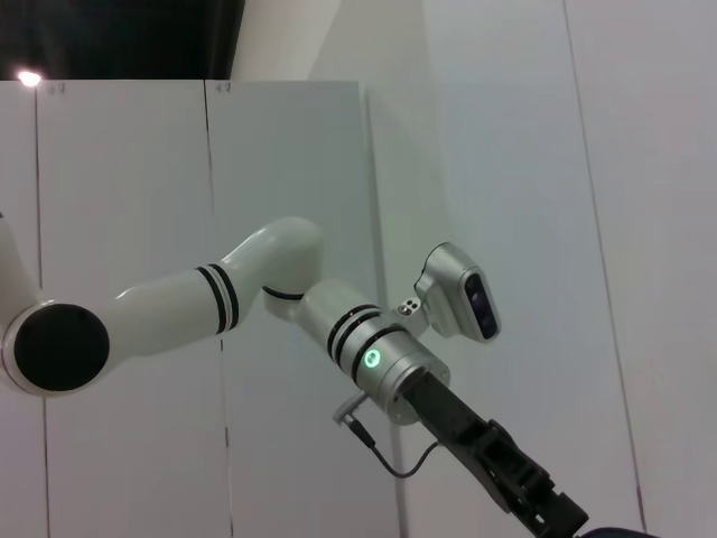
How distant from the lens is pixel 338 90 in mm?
1526

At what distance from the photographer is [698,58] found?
606 millimetres

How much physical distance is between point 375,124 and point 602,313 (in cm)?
82.0

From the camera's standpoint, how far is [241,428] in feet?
4.35

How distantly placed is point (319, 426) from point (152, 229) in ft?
1.73

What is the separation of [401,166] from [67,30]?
10.470 feet

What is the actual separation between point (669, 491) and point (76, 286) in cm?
110.6

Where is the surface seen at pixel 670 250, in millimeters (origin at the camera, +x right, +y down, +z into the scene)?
(290, -20, 652)

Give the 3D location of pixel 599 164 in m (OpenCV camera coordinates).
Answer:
(0.255, -0.117, 0.743)

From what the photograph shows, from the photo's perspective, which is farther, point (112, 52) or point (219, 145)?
point (112, 52)

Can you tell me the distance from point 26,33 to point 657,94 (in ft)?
12.66

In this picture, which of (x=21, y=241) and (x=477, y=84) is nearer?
(x=477, y=84)

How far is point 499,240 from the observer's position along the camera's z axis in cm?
95.9

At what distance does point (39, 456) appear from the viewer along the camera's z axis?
126.2 cm

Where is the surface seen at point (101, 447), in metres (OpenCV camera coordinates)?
(-0.494, 0.330, 1.278)

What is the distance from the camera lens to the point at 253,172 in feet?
4.80

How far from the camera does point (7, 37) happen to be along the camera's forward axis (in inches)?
144.36

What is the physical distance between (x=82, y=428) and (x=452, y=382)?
0.70 meters

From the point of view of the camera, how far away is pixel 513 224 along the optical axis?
3.016ft

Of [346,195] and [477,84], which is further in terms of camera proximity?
[346,195]

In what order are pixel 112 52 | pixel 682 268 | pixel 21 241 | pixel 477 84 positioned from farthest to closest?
pixel 112 52 > pixel 21 241 > pixel 477 84 > pixel 682 268

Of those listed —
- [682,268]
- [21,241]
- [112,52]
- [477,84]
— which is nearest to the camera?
[682,268]

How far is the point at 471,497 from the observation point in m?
1.08
